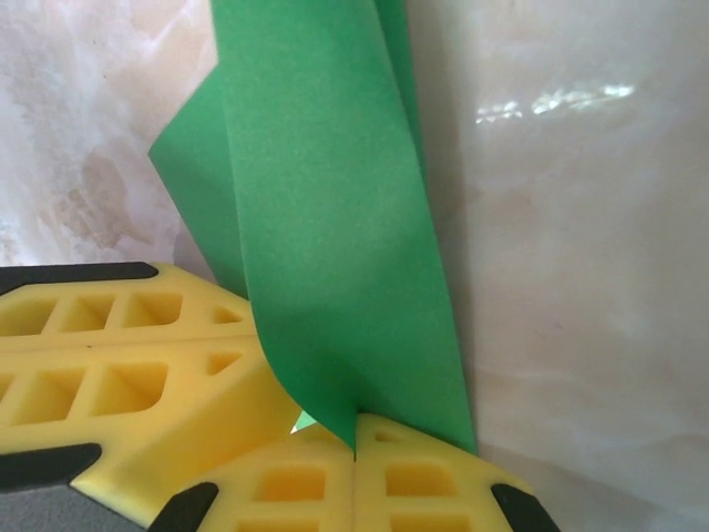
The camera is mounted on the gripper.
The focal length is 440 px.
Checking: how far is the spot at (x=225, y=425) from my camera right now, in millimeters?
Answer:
Estimated at 72 mm.
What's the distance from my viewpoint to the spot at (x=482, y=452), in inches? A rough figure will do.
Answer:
It's 3 in away.
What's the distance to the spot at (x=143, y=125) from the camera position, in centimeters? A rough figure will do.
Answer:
It's 10 cm away.
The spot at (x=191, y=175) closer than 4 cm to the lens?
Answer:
No.
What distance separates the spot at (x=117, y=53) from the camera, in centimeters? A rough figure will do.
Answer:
The spot at (x=117, y=53) sits about 9 cm away.
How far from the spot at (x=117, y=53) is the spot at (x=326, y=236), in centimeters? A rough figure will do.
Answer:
Best guess: 7 cm.
